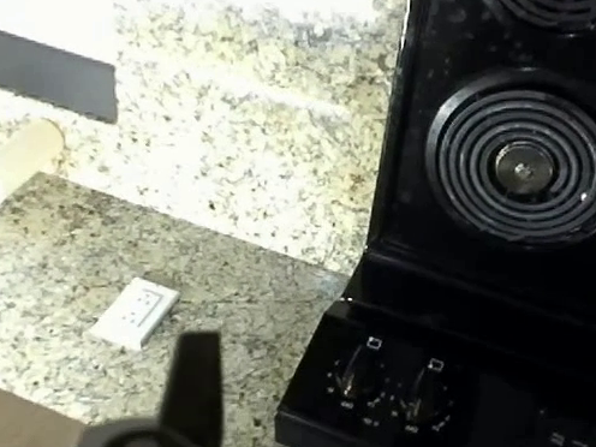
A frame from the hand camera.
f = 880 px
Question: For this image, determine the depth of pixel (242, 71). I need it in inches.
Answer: 44.6 inches

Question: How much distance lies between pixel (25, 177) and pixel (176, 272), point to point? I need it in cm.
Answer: 25.4 centimetres

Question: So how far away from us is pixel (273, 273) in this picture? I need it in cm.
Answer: 119.8 centimetres

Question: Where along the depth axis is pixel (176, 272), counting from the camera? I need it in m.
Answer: 1.167 metres

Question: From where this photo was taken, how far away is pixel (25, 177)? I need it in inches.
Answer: 48.1 inches

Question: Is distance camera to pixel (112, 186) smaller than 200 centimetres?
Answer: yes

